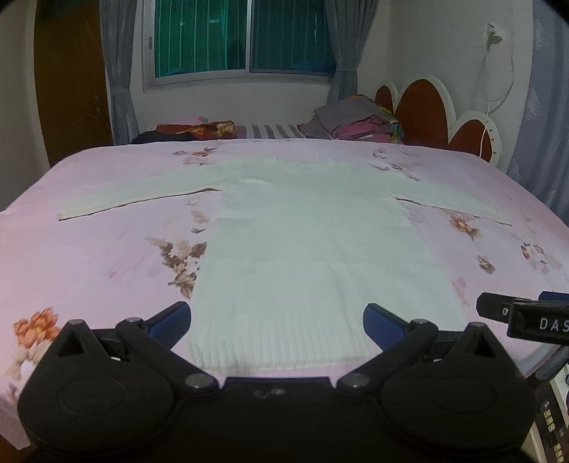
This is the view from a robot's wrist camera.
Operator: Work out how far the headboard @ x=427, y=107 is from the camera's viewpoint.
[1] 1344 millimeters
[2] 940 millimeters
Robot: 1
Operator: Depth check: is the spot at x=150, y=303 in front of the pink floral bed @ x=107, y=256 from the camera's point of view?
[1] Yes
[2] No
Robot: 1
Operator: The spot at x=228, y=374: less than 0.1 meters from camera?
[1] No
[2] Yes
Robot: 1
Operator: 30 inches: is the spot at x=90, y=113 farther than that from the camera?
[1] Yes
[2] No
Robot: 1
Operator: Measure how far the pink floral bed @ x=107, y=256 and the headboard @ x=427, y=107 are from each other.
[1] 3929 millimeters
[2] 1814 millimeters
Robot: 2
